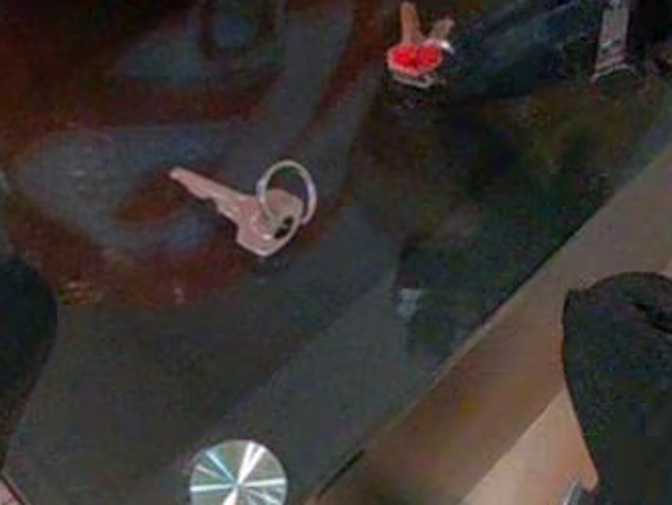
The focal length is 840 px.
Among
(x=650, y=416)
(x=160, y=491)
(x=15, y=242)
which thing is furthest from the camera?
(x=15, y=242)

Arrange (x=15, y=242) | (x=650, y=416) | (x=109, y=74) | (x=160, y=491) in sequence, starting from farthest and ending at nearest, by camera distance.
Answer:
(x=109, y=74), (x=15, y=242), (x=160, y=491), (x=650, y=416)

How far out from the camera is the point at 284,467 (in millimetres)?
252

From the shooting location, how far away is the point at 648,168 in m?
0.321

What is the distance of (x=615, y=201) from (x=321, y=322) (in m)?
0.121

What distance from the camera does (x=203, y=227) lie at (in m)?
0.296

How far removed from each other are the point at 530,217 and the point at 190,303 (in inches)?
4.83

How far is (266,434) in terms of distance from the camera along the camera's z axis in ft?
0.845

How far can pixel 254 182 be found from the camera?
30.6 cm

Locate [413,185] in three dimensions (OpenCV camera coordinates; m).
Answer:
(0.027, -0.024, 0.308)

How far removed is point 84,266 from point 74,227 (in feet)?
0.058

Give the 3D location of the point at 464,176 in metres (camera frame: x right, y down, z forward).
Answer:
(0.046, -0.027, 0.311)

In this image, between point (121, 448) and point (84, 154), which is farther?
point (84, 154)

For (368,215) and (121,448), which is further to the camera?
(368,215)

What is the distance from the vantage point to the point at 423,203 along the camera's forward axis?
30.4cm

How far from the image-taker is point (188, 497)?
246 millimetres

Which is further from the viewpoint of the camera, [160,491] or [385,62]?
[385,62]

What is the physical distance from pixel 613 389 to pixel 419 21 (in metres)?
0.285

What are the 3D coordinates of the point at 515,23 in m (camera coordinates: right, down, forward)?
(0.061, -0.079, 0.296)

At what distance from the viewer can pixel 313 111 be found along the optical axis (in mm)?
326

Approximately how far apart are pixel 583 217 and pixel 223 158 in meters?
0.131

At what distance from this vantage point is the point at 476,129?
0.322 metres

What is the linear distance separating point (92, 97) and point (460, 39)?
14.7 cm
